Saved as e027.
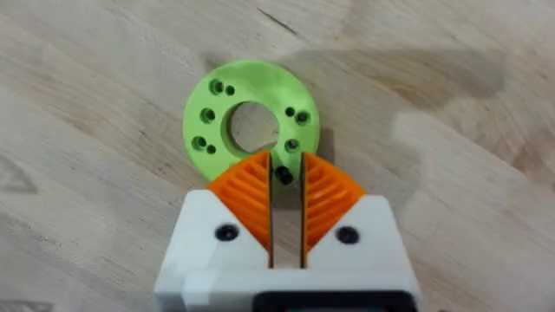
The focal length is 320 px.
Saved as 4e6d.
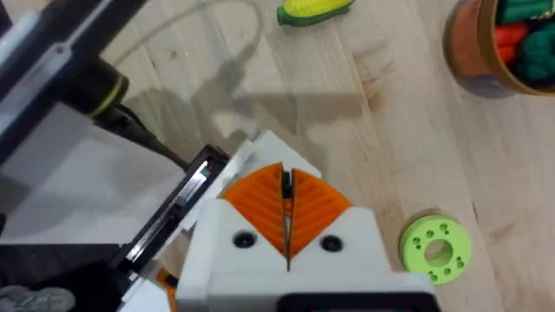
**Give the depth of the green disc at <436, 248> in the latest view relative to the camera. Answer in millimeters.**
421 mm.

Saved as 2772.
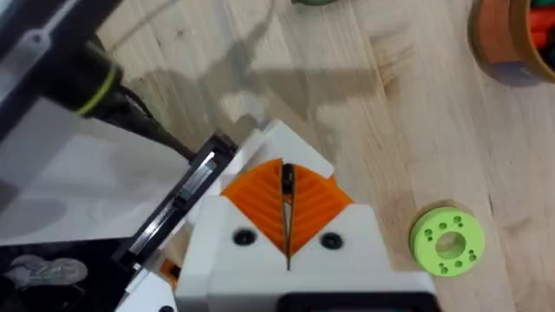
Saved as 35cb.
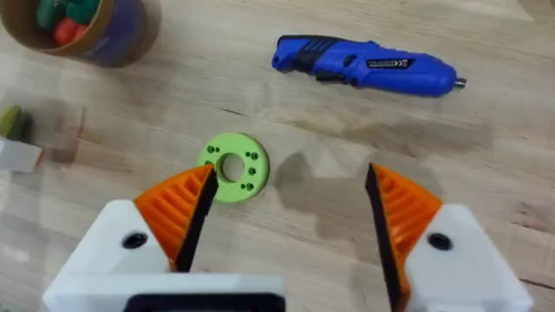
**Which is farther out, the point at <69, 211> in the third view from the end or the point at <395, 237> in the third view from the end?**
The point at <395, 237> in the third view from the end.

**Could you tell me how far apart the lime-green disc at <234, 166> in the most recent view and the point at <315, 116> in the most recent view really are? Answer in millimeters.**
122 mm.

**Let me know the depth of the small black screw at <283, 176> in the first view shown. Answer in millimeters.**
220 mm.

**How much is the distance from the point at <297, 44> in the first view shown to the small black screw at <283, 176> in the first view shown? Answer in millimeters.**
91 mm.

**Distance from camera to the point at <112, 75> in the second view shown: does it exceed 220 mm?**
No.

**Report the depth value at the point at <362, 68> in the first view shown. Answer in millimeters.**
217 mm.

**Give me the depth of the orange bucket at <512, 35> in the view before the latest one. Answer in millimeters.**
287 mm.

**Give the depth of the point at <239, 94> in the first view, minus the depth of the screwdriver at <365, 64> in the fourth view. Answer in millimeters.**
-123 mm.

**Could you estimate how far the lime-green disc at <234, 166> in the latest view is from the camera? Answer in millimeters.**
413 mm.

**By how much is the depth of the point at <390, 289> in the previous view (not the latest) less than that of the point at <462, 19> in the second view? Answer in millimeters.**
246 mm.

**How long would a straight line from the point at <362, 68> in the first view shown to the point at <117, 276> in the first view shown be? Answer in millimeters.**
244 mm.

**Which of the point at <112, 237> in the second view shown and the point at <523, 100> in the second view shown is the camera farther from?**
The point at <523, 100> in the second view shown.

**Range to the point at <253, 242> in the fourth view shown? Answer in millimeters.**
411 mm.

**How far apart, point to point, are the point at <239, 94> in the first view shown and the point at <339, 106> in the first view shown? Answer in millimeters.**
70 mm.

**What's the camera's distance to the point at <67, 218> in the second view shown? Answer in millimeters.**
141 mm.

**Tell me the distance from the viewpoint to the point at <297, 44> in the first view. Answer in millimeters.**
217 mm.

